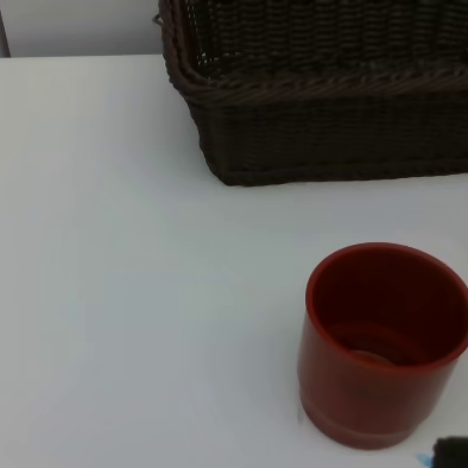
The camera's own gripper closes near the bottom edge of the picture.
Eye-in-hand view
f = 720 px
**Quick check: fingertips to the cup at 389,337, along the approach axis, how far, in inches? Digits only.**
11.4

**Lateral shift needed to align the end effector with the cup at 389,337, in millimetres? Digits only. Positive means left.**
-122

